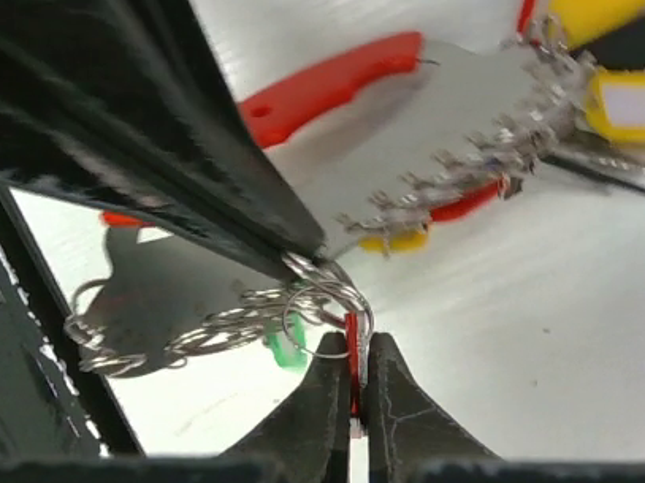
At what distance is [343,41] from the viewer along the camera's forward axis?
0.216 m

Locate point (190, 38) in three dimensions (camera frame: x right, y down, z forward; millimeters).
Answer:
(-27, -42, 134)

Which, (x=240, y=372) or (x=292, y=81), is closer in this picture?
(x=292, y=81)

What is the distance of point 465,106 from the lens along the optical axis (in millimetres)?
168

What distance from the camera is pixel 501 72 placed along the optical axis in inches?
6.86

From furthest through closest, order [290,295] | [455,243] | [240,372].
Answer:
[240,372] > [455,243] > [290,295]

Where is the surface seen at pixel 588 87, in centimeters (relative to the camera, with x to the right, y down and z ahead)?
(8.4, -4.9, 19.2)

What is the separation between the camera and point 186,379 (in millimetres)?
250

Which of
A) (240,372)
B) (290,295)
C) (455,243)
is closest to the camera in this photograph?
(290,295)

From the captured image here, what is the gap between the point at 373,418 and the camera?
0.092 meters

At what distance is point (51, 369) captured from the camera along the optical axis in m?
0.260

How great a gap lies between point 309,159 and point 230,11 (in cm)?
5.7

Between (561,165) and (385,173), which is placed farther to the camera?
(561,165)

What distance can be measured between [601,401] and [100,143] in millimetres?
197

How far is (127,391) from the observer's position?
25.6cm

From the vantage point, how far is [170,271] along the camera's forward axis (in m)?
0.155

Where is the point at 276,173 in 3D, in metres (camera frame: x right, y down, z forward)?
(-0.010, -0.015, 0.136)

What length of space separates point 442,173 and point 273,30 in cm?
9.8

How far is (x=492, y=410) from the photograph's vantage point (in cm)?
22.8

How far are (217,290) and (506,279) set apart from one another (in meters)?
0.113

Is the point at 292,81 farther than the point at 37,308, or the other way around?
the point at 37,308

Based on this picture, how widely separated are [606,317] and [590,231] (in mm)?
32

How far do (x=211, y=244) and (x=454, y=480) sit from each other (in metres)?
0.094
